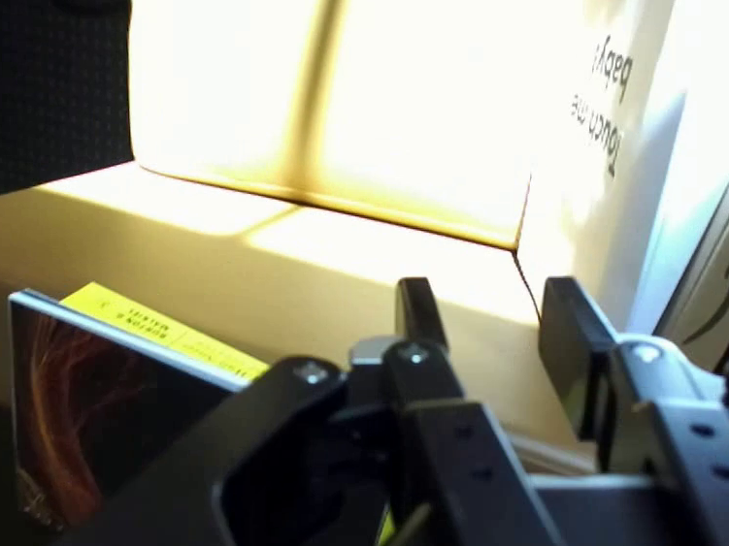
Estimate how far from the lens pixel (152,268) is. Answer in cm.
Pixel (152,268) sits about 47.7 centimeters away.
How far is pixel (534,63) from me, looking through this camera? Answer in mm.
It's about 510 millimeters away.
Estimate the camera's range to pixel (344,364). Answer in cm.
Depth: 39.4 centimeters.
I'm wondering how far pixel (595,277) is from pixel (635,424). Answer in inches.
I'd say 9.9 inches.
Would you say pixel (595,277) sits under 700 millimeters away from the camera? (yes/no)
yes
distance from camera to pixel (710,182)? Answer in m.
Maybe 0.315 meters.
